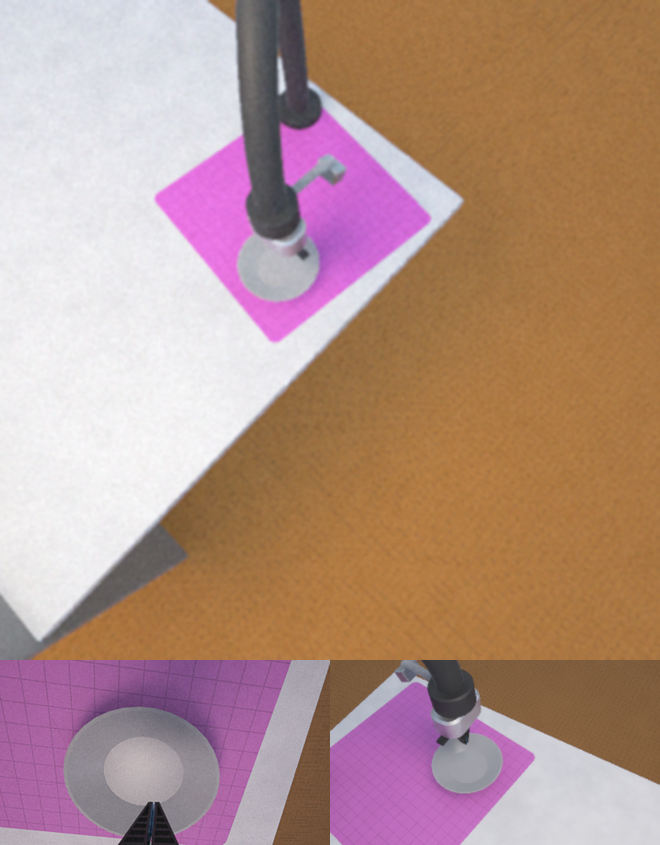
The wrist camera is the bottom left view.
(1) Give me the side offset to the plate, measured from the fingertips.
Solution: Left: 1.7 cm.
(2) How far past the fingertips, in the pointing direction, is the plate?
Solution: Approximately 6.1 cm.
